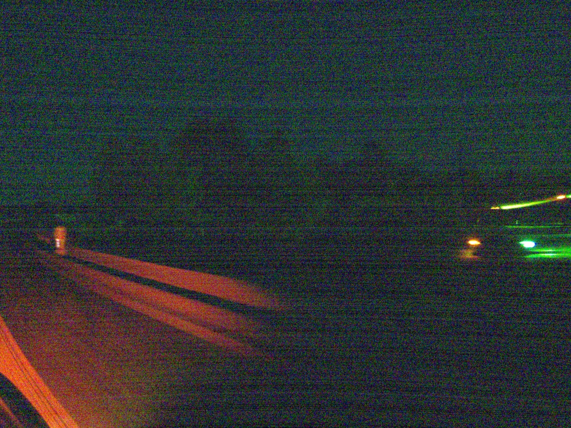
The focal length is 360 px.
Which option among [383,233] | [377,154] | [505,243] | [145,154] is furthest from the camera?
[377,154]

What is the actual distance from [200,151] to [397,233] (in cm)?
1766

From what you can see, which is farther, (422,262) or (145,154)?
(145,154)

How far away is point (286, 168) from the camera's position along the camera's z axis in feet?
88.4

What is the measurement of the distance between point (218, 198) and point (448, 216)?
75.8 feet

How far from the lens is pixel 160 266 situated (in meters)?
17.7

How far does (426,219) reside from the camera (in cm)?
1468

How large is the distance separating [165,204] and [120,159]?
3.56 meters

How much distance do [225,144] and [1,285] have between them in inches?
866

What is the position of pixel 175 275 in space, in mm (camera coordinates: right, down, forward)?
(-5102, 2750, 16586)

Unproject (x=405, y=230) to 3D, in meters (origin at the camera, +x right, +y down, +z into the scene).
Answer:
(4.99, 0.65, 14.72)

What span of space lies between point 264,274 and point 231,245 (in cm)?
266

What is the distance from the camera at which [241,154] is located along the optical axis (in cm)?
3160

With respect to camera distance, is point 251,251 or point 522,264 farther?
point 522,264

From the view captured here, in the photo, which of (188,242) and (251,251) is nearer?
(251,251)

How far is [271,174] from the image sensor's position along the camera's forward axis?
87.2 ft

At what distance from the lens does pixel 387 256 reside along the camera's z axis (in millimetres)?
13757

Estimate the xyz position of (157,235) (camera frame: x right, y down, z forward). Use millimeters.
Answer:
(-6392, 1066, 17903)

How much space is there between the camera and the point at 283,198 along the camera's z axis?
28105mm

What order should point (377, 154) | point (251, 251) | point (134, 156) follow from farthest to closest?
point (377, 154) > point (251, 251) > point (134, 156)

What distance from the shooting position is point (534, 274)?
794 inches

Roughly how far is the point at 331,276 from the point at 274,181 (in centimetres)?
1169

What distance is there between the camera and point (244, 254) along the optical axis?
22123 mm
